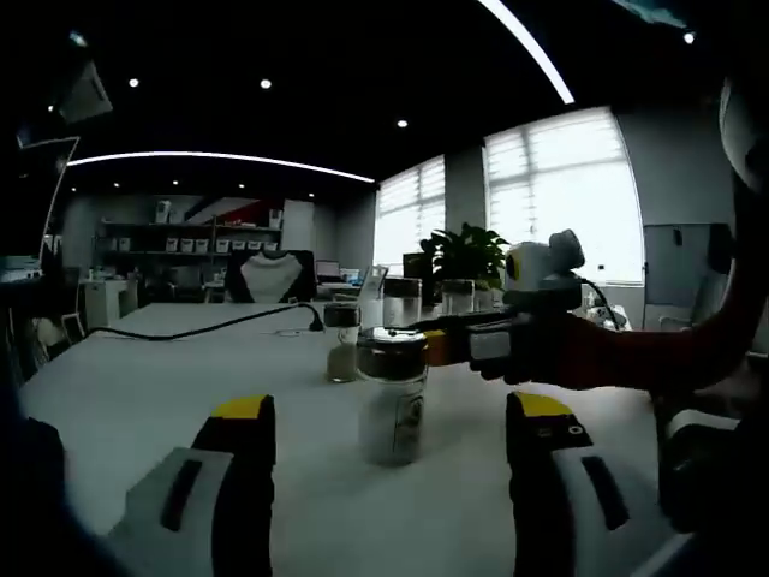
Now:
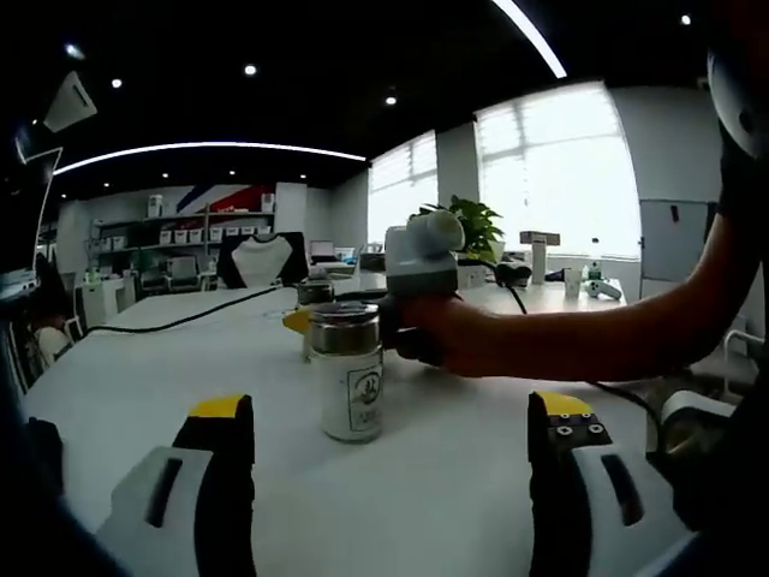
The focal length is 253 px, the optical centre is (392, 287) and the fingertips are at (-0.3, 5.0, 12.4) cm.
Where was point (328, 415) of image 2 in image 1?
[366, 438]
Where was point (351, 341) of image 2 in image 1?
[401, 367]
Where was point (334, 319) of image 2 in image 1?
[384, 344]
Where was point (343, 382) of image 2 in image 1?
[389, 406]
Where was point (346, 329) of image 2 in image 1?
[395, 355]
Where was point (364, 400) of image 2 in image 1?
[409, 424]
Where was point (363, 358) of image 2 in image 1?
[410, 384]
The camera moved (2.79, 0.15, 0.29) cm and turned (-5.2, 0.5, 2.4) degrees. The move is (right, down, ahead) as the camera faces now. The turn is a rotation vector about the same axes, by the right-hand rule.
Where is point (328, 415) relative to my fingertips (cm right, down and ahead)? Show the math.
Same point in image 1: (366, 438)
Lens distortion: too large to triangulate
Depth by eye ≈ 14.3 cm
Right of the camera ≈ -4.1 cm
Down from the camera ≈ 8.2 cm
From the fingertips = (right, down, depth) - fingertips = (-4.1, 8.2, 14.3) - (-0.3, 5.0, 12.4) = (-3.8, 3.2, 1.9) cm
Between the fingers? no
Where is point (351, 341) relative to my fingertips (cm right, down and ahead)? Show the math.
Same point in image 1: (401, 367)
Lens distortion: small
With the camera's turn undone = (401, 367) rotated by (5.2, -0.5, -2.4) degrees = (401, 342)
Shift in x = 401 - 351 = 50 px
Pixels from centre = 401 - 392 = 9 px
Depth = (focal length * move right - pixels from centre * move ahead) / shift = (253 * 2.79 - 9 * 0.29) / 50 = (705.87 - 2.61) / 50 = 703.26 / 50 = 14.1 cm
Right of the camera = (x - centre x) * depth / focal length = (351 - 392) * 14.1 / 253 = -2.3 cm
Down from the camera = (y - centre y) * depth / focal length = (341 - 287) * 14.1 / 253 = 3.0 cm
From the fingertips = (right, down, depth) - fingertips = (-2.3, 3.0, 14.1) - (-0.3, 5.0, 12.4) = (-2.0, -2.0, 1.7) cm
Between the fingers? no
